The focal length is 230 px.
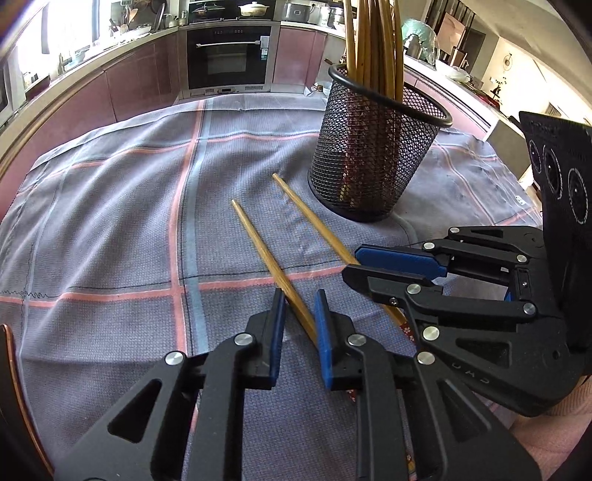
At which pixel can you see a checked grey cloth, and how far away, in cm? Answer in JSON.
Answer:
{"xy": [111, 222], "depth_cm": 12.6}

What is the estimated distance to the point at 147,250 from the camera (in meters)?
0.125

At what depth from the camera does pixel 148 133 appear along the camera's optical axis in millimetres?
187

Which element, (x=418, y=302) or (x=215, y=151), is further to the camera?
(x=215, y=151)

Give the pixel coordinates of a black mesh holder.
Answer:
(374,159)

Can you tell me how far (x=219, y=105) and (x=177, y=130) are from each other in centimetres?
6.4

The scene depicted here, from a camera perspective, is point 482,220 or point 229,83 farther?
point 229,83

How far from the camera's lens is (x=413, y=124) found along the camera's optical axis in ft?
0.335

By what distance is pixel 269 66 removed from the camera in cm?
170.8

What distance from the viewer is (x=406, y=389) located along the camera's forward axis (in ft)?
0.201

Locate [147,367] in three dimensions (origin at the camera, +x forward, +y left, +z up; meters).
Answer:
(0.088, 0.081, -0.069)

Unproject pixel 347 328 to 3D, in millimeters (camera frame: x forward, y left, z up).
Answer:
(92, -21, -38)

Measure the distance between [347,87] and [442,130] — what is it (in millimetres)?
370

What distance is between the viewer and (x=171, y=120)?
0.201 metres

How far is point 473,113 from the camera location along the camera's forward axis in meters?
0.501

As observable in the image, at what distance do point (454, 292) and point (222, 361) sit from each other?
169 mm

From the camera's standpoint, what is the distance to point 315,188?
0.579ft

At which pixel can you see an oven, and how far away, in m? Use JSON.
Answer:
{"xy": [229, 56], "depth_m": 1.511}

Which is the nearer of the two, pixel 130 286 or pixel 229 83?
pixel 130 286

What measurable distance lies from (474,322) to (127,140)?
0.320 meters
